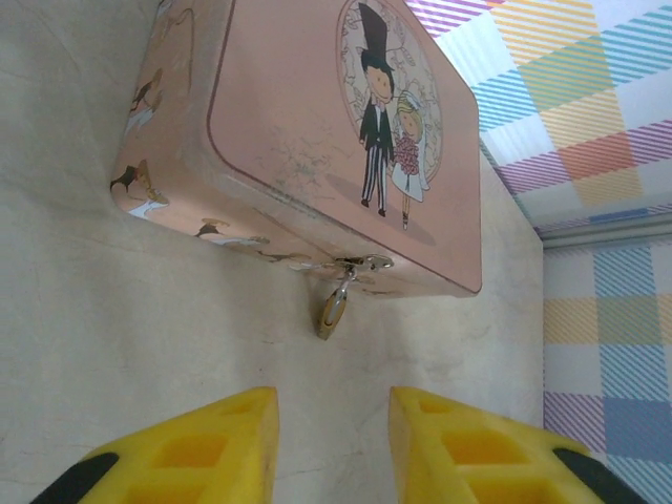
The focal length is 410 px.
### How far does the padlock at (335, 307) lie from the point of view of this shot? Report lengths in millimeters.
It's 274 millimeters away.

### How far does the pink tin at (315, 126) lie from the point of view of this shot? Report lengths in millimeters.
It's 188 millimeters away.

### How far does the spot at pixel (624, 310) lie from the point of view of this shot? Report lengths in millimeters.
It's 708 millimeters away.

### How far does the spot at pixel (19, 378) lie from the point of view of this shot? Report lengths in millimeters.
It's 163 millimeters away.

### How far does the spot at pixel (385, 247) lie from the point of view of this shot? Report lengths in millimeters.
It's 219 millimeters away.

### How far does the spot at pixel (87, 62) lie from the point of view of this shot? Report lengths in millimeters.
It's 197 millimeters away.

